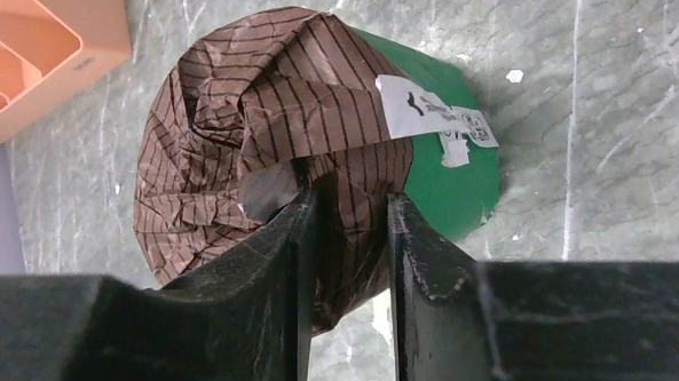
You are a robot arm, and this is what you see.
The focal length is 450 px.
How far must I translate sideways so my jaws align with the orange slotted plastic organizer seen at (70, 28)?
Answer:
24.5cm left
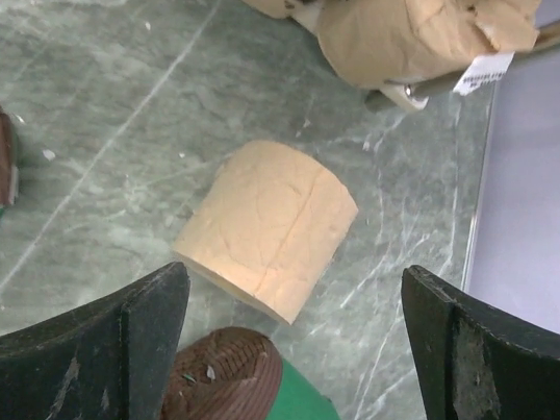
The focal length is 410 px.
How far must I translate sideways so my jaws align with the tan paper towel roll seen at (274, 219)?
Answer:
2.2cm left
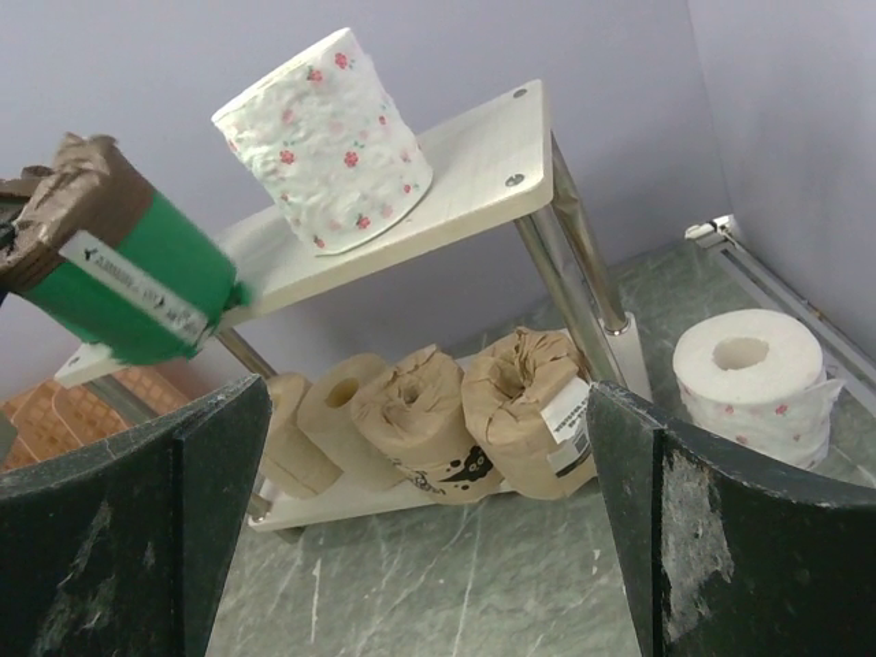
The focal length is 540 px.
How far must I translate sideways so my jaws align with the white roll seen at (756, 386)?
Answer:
24.4cm right
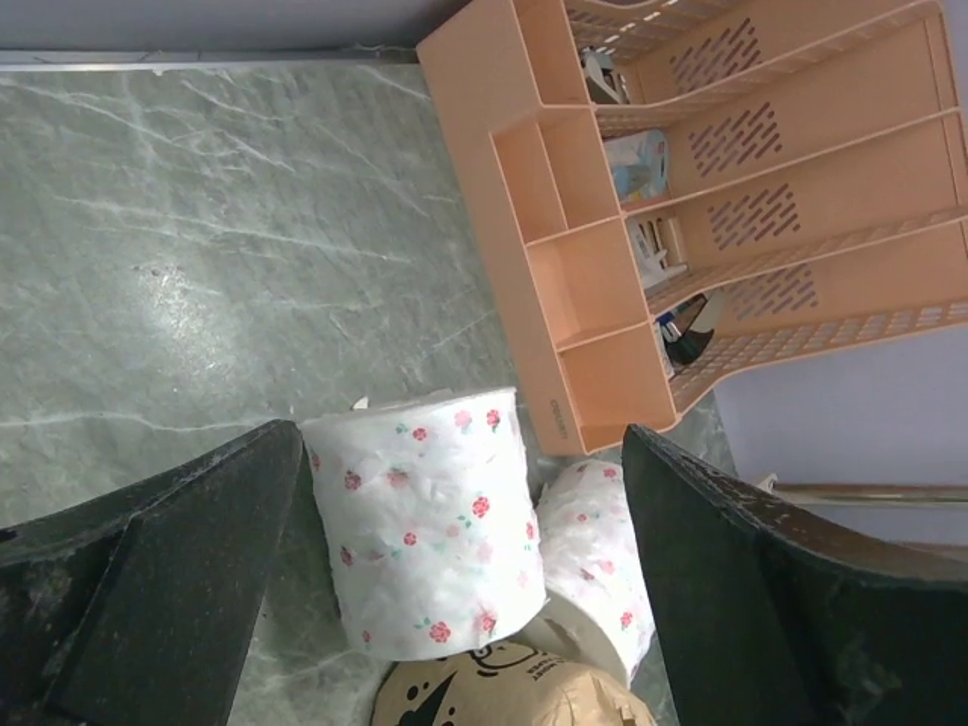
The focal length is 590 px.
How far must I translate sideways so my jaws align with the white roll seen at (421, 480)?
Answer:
2.9cm left
